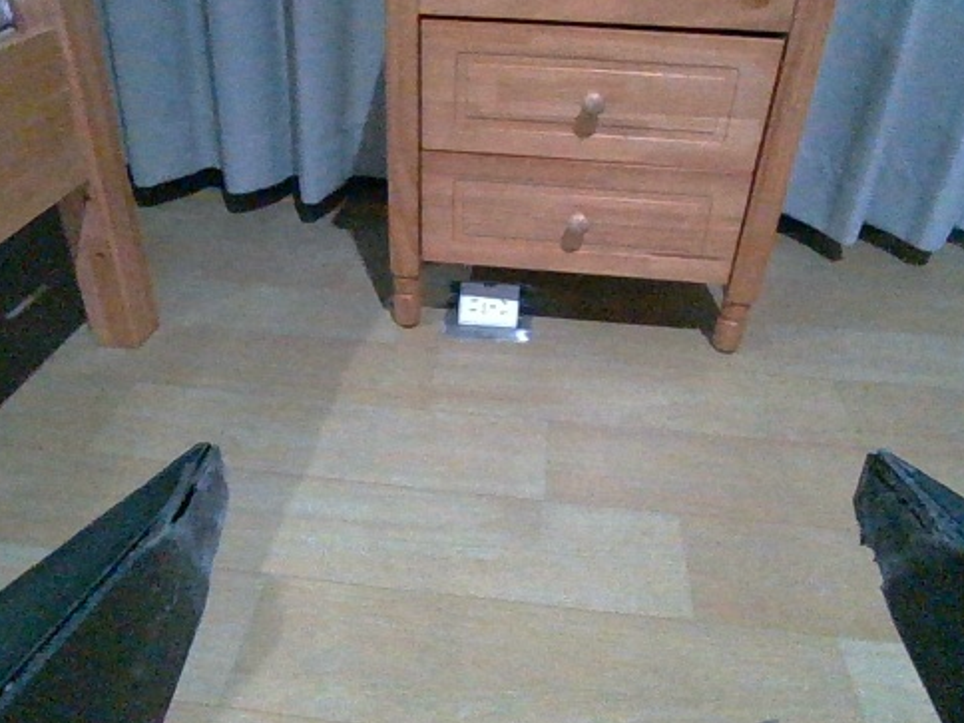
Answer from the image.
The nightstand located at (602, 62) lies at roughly 82.3 centimetres from the camera.
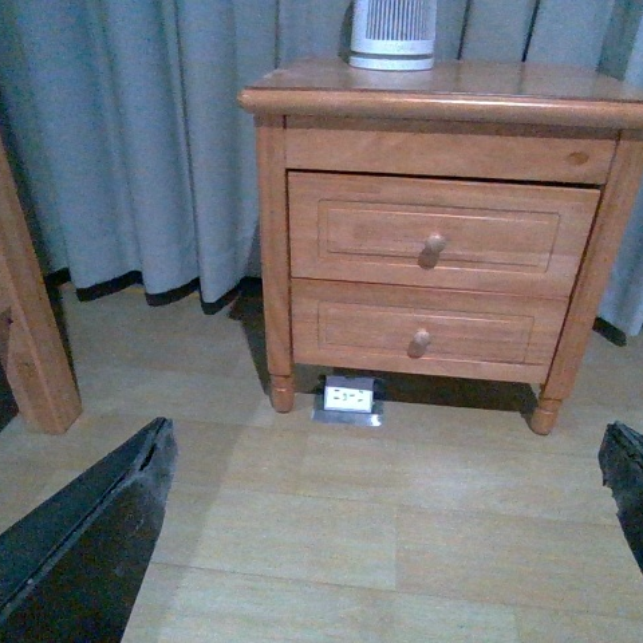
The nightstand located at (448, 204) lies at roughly 61.9 centimetres from the camera.
